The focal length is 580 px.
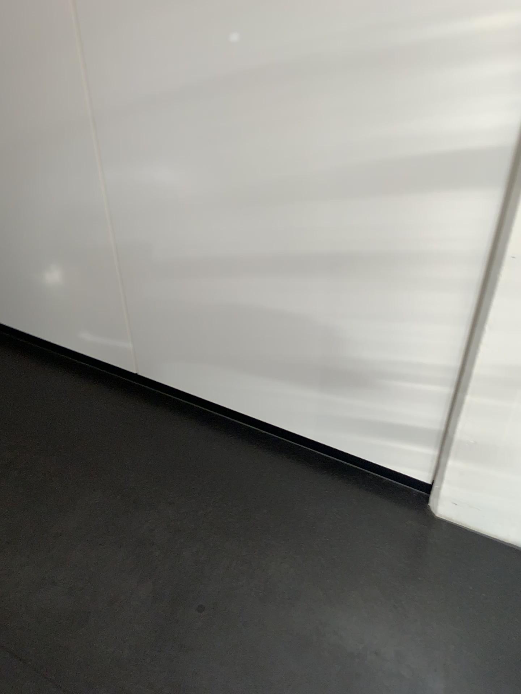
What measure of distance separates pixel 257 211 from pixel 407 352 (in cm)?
54

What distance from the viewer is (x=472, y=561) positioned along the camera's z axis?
1596 mm

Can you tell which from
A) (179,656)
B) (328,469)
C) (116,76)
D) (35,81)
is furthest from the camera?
(328,469)

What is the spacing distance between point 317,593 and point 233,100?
1.27 meters

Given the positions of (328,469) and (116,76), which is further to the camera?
(328,469)

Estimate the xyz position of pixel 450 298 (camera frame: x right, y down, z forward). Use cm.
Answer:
(45, -11, 138)

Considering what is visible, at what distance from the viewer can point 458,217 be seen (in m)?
1.27

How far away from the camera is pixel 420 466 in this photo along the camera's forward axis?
1.72 metres

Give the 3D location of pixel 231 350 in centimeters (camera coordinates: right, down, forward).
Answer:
(-10, 2, 185)

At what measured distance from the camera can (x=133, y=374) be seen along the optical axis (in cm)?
217

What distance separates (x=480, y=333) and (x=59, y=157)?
1321mm

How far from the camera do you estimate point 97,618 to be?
1.47m

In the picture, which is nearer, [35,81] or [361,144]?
[361,144]

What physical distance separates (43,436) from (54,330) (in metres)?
0.48

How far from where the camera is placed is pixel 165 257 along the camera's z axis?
177cm

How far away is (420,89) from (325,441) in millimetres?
1095

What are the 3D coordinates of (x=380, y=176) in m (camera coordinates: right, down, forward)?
(0.27, -0.38, 1.30)

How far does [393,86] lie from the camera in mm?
1191

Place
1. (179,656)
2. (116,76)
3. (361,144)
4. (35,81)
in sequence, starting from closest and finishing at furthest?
(361,144), (179,656), (116,76), (35,81)

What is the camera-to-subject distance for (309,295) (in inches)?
62.3

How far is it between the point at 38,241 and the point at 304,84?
1.19 metres

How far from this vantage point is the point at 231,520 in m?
1.71

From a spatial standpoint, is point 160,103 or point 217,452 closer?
point 160,103
